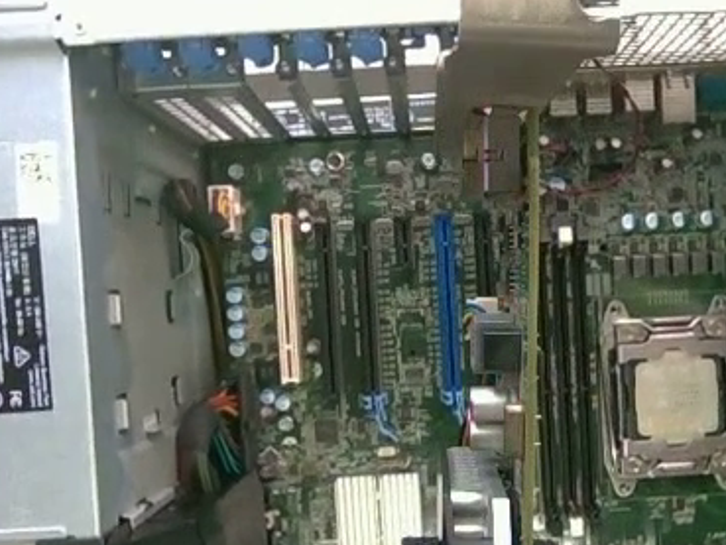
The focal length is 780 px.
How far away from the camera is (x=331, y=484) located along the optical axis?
1.325ft

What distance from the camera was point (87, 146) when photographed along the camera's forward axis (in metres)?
0.282

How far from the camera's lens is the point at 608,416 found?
39.1 cm

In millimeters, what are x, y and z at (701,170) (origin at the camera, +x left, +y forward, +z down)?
(-178, 394, -54)

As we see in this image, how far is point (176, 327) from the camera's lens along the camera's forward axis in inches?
14.19

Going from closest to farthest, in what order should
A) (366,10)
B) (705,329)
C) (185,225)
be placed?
(366,10) < (185,225) < (705,329)

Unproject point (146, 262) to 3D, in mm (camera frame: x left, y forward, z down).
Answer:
(88, 331, -4)

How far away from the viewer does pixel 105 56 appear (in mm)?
299

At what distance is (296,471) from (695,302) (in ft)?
0.748

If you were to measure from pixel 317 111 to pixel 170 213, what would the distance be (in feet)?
0.269

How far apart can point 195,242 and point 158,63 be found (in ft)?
0.374

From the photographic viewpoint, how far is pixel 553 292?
397 mm

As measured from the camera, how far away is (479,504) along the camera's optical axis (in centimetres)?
13.0

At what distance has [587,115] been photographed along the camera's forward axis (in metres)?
0.396

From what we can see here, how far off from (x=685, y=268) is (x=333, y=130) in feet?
0.636

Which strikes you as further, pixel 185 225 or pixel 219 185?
pixel 219 185

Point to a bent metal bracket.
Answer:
(536, 16)

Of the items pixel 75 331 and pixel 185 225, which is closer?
pixel 75 331
